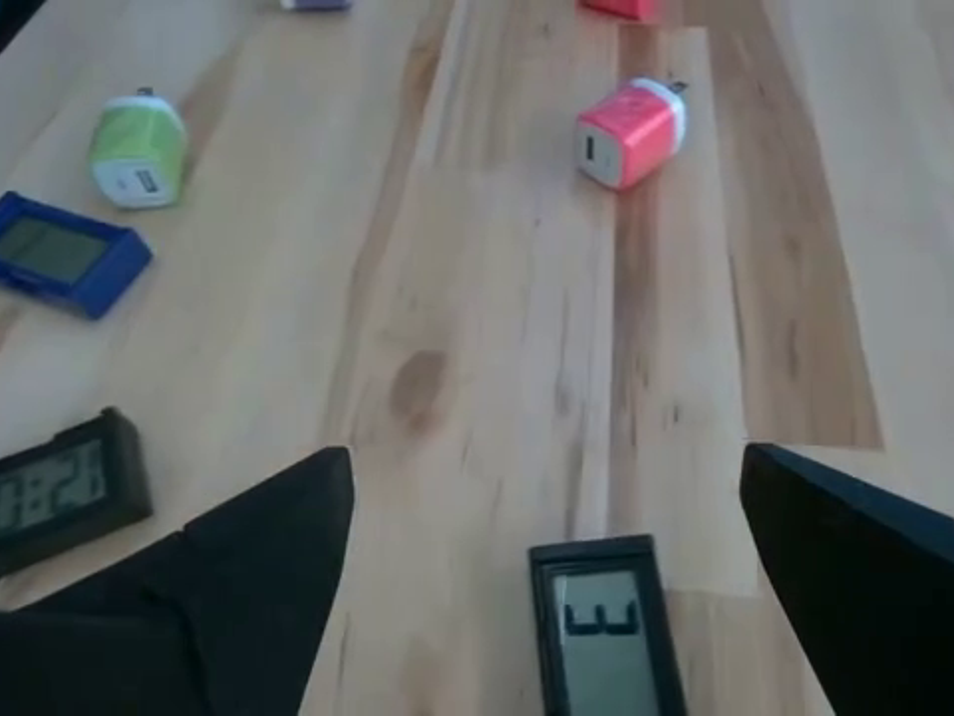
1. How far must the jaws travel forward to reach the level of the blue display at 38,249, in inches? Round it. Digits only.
6
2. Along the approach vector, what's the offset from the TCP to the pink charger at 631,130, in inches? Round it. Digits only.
7
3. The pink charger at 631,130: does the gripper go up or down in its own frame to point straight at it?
up
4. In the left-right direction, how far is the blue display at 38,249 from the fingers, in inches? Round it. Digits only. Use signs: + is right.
-7
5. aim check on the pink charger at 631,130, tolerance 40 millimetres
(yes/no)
No.
